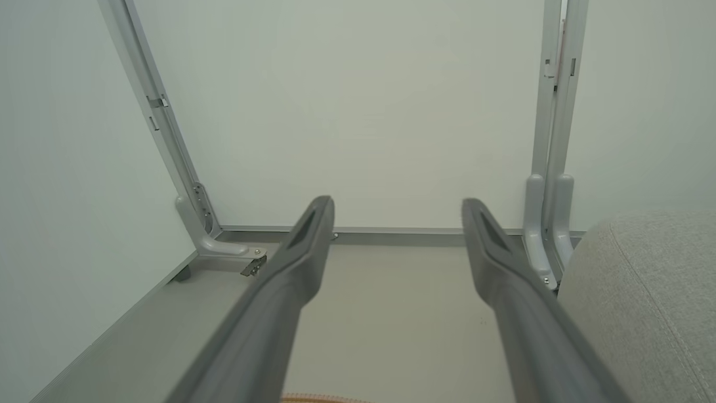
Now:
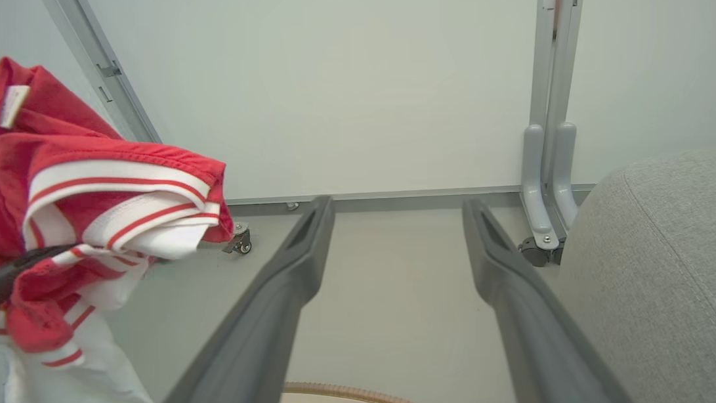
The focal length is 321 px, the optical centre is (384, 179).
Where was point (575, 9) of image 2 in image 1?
[573, 78]
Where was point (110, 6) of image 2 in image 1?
[167, 47]
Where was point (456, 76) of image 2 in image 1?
[467, 127]
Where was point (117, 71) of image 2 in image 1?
[163, 103]
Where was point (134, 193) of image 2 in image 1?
moved
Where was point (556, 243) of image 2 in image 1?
[554, 285]
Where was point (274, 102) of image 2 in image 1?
[302, 139]
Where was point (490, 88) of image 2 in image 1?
[497, 140]
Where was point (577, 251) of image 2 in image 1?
[570, 288]
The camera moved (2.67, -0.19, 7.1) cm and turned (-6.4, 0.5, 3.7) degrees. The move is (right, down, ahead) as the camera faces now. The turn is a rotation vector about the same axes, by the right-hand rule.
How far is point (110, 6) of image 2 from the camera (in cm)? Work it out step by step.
In image 1: (167, 47)
Lens distortion: too large to triangulate
Estimated depth ≈ 69.0 cm
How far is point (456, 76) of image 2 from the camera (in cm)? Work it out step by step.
In image 1: (467, 127)
Lens distortion: small
Corrected for the turn = (467, 127) rotated by (6.4, -0.5, -3.7) degrees = (461, 84)
Shift in y = 84 − 76 = 8 px, too small to triangulate
Estimated depth ≈ 67.1 cm
